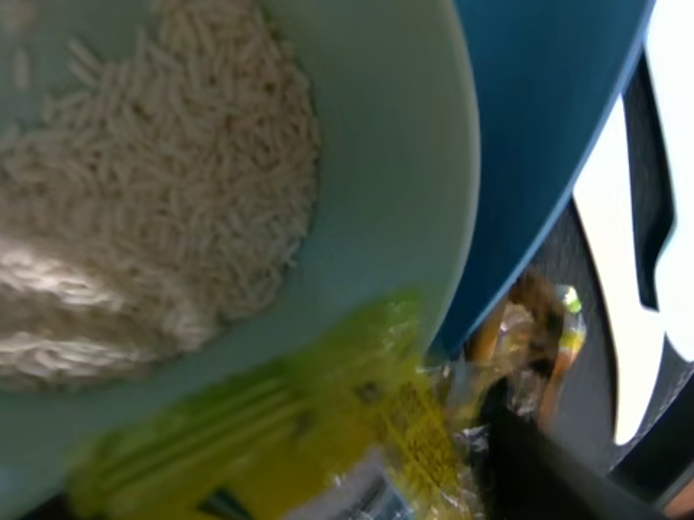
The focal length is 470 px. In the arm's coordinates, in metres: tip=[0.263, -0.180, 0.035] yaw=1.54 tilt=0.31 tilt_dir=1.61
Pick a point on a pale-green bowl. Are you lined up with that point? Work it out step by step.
Pale-green bowl: pixel (408, 172)
Spot straight below the gripper: (297, 341)
Gap right in the picture ≈ 0.014 m
Gap up in the picture ≈ 0.050 m
Picture right, in the arm's axes = (cos(yaw), sin(yaw)) = (cos(1.54), sin(1.54)) = (0.031, 1.000)
Picture up, in the arm's axes = (-sin(yaw), cos(yaw)) = (-1.000, 0.031)
Move = gap right × picture right + gap up × picture up = 0.014 × (0.031, 1.000) + 0.050 × (-1.000, 0.031) = (-0.050, 0.016) m
Target = tip + move = (0.263, -0.180) + (-0.050, 0.016) = (0.213, -0.164) m
Distance to move = √((-0.050)² + 0.016²) = 0.052 m
Lined up (within 0.02 m)? 0.052 ≥ 0.02, so no
